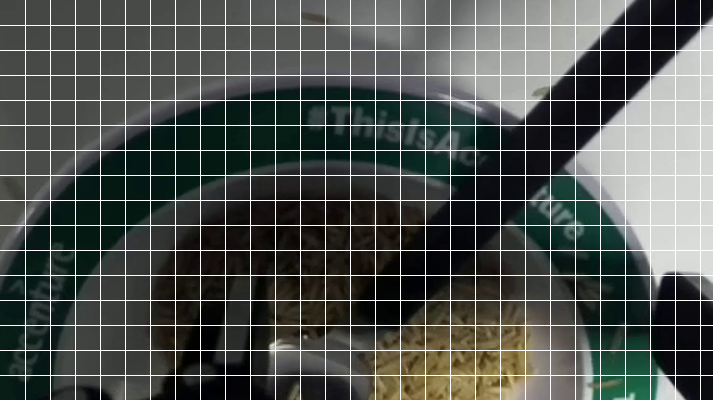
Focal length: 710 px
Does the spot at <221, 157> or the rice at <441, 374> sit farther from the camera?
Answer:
the rice at <441, 374>
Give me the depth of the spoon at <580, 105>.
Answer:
132 millimetres
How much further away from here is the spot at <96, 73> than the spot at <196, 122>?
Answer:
44 millimetres
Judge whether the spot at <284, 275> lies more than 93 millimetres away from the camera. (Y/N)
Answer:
Y
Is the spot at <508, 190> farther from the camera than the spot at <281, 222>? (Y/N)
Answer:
N
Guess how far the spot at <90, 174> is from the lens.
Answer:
142 millimetres
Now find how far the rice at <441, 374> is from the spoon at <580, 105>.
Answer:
94 millimetres
